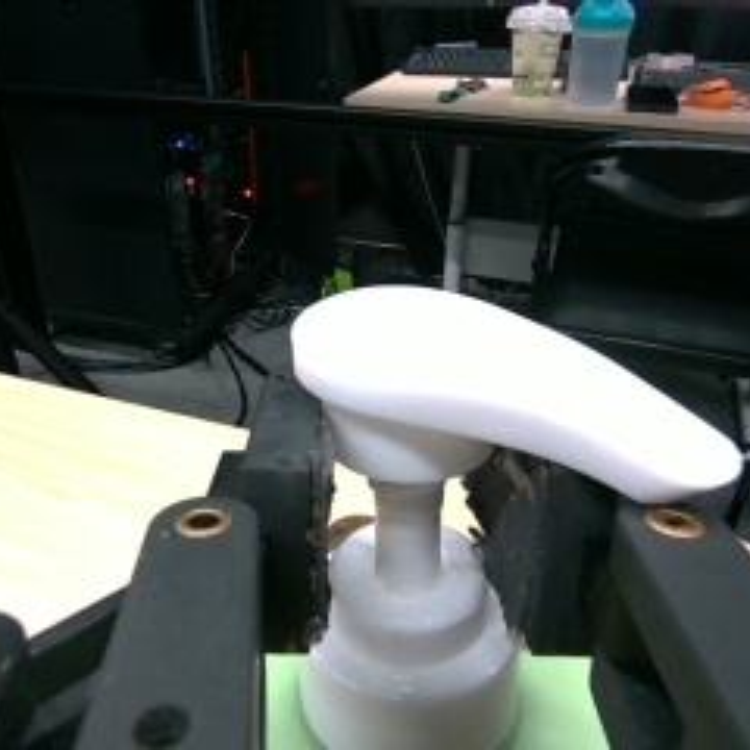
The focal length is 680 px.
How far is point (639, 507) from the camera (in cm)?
7.4
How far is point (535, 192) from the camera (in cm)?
185.7
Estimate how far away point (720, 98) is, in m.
1.044
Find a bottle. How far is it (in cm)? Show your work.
Pixel: (589, 54)
Edge pixels: (573, 50), (623, 55)
Span in pixels = √((623 − 573)² + (55 − 50)²) = 50 px
Physical span ≈ 7.6 cm
Depth = focal length × physical span / span in pixels = 680 × 7.6 / 50 = 103.4 cm
